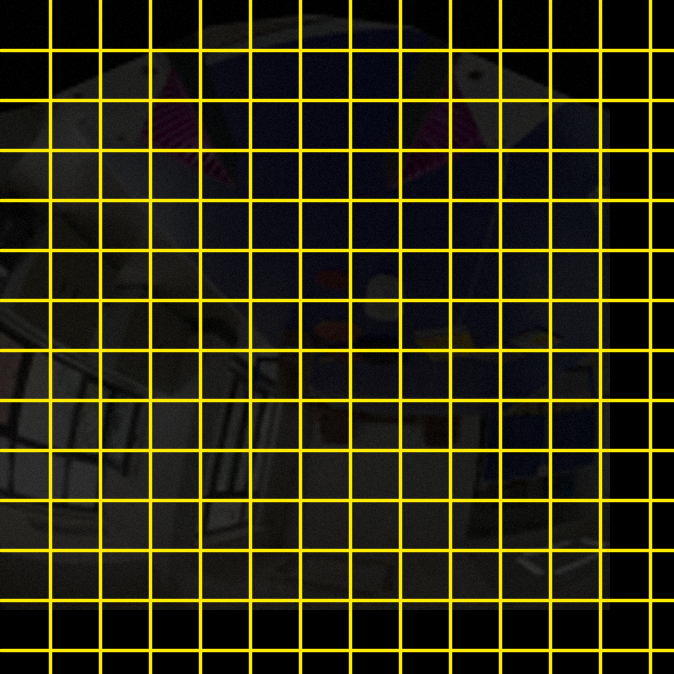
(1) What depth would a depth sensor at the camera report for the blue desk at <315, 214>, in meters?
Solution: about 0.6 m
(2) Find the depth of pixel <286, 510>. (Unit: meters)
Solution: about 5.9 m
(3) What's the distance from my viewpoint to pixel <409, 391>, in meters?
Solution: about 1.8 m
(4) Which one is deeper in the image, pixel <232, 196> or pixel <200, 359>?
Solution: pixel <200, 359>
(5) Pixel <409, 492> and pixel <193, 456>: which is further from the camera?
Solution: pixel <409, 492>
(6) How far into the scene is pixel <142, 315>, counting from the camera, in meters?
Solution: about 2.9 m
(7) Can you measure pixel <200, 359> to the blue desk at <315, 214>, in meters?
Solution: about 3.1 m
